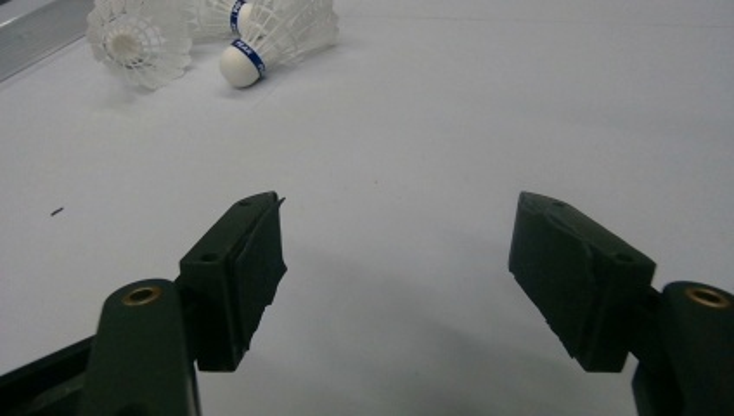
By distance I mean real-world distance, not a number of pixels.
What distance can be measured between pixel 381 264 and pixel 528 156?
8.4 cm

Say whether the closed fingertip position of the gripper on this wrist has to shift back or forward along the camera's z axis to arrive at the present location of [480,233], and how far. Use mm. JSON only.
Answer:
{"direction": "forward", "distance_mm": 32}

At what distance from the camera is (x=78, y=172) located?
0.211 metres

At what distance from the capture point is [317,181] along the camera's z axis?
0.177 meters

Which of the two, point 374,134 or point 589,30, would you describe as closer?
point 374,134

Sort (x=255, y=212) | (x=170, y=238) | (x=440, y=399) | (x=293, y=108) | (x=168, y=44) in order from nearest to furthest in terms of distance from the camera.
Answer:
(x=255, y=212) < (x=440, y=399) < (x=170, y=238) < (x=293, y=108) < (x=168, y=44)

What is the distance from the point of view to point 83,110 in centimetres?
26.2

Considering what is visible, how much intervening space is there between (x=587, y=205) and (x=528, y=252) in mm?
74

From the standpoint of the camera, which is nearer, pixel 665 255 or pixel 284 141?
pixel 665 255

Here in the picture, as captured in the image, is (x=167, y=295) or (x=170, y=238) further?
(x=170, y=238)

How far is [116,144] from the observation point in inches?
8.88

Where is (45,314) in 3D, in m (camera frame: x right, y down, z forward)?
(-0.127, 0.042, 0.148)

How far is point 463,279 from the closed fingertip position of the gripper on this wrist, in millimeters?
37

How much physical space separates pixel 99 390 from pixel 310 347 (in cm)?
8.0

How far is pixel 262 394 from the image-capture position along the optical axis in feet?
0.378

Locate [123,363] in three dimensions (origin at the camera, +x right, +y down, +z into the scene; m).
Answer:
(-0.034, 0.022, 0.052)

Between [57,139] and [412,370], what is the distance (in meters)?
0.264

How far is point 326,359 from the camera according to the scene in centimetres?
12.0

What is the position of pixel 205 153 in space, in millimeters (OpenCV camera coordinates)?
(-88, -30, 206)

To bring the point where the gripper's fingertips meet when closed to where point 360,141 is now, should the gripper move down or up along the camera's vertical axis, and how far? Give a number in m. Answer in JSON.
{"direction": "up", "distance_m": 0.040}

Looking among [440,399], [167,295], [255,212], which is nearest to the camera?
[167,295]

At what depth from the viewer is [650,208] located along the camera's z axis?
0.140m

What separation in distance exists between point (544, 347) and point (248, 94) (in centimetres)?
21.7

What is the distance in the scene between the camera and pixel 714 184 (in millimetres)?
143

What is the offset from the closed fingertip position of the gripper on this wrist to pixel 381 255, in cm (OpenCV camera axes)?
(-0.3, 1.2, 3.1)

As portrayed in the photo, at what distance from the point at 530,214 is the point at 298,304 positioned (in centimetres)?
8.5

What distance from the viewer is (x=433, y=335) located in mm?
120
